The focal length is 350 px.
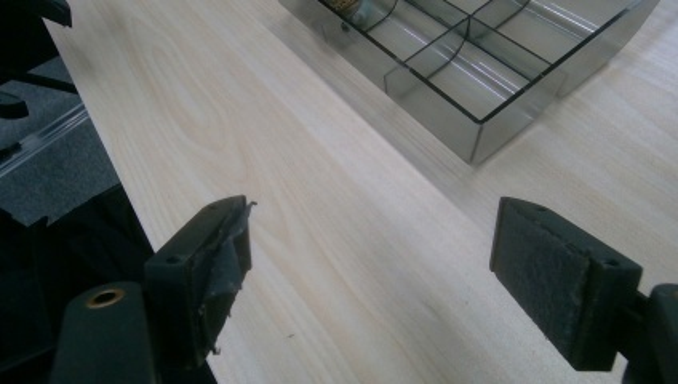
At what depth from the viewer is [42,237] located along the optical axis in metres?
0.318

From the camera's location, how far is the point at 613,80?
183 millimetres

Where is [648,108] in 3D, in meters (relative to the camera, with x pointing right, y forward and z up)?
(0.156, 0.174, 0.042)

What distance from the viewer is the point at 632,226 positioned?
15.2 centimetres

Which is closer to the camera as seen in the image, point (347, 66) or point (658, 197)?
point (658, 197)

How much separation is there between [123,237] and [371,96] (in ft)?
0.837

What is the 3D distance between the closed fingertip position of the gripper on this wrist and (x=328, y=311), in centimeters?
6.9

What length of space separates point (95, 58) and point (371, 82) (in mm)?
229

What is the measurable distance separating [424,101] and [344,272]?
8.9 cm

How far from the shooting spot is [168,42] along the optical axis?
268 mm

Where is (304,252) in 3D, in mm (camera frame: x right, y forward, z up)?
(-17, 174, -30)

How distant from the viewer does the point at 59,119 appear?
1.123 m

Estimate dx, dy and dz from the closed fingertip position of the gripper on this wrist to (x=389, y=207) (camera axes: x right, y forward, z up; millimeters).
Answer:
(17, 63, -1)

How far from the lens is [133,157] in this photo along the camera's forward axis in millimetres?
224

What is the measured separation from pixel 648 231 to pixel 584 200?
0.086 feet

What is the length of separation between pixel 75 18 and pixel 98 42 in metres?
0.052

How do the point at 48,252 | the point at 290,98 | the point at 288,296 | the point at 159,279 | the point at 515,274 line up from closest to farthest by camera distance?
the point at 159,279, the point at 515,274, the point at 288,296, the point at 290,98, the point at 48,252

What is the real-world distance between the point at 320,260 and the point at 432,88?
0.308 feet

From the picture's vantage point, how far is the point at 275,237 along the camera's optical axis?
180 mm

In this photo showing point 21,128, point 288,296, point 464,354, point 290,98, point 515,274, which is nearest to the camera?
point 515,274

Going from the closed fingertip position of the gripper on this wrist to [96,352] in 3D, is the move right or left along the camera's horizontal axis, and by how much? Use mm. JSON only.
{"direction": "left", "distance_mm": 45}

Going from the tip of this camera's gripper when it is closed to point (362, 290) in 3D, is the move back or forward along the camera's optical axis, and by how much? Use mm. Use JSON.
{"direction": "forward", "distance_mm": 48}

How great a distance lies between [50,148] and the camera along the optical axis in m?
1.095

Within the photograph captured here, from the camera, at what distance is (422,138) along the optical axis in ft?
0.620

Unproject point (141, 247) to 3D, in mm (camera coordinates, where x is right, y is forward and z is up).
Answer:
(-172, 303, -49)

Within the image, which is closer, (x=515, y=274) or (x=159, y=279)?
(x=159, y=279)

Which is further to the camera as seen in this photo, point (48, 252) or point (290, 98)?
point (48, 252)
